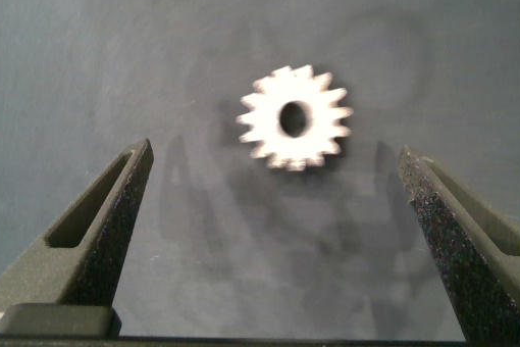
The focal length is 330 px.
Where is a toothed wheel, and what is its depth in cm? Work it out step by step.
Position in the image: (292, 98)
Edge pixels: (294, 69), (294, 169)
Size in pixels = 169 - 69 = 100 px
True size ≈ 4.6 cm
Depth = focal length * true size / size in pixels = 330 * 4.6 / 100 = 15.2 cm
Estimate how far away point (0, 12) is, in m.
0.17
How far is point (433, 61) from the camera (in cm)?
15.4
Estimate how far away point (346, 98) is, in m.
0.16
